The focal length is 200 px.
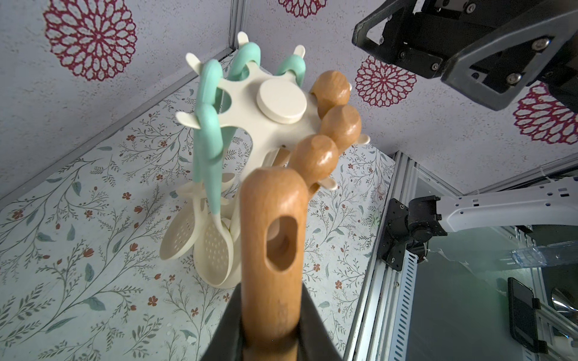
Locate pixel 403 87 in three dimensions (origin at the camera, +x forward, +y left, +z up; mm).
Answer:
(616, -393, 260)

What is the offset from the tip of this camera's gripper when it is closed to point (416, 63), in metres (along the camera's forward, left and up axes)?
(0.119, -0.151, 0.166)

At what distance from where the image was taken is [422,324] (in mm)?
491

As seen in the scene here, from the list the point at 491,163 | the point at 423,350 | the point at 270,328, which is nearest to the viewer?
the point at 270,328

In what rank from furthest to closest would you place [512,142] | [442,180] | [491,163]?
[442,180], [491,163], [512,142]

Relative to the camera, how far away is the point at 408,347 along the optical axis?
0.46 meters

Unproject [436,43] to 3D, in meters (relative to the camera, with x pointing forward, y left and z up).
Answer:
(0.198, -0.159, 0.125)

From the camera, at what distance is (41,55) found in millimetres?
335

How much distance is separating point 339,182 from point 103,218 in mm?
574

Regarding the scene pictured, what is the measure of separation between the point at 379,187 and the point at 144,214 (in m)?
0.64

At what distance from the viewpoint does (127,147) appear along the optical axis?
484mm

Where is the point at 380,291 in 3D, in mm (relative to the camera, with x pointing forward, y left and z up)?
(496, -259, -260)

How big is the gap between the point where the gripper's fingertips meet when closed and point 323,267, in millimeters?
426

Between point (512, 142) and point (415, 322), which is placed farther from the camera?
point (512, 142)

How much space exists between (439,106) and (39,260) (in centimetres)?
100.2

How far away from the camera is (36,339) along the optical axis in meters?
0.32

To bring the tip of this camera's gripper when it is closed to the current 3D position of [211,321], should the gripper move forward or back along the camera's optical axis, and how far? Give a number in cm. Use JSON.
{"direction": "forward", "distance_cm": 28.9}

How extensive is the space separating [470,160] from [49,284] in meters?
1.10

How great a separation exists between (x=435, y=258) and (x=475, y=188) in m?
0.34

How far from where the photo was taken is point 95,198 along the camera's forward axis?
1.386ft

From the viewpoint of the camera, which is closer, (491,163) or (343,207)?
(343,207)

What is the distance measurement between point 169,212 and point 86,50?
331mm

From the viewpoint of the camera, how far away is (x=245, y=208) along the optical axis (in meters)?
0.06

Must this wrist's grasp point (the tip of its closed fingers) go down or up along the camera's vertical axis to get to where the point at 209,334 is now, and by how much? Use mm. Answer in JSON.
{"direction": "down", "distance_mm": 221}

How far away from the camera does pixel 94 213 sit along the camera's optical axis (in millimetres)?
411

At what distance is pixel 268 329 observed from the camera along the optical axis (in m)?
0.06

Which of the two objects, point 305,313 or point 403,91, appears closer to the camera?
point 305,313
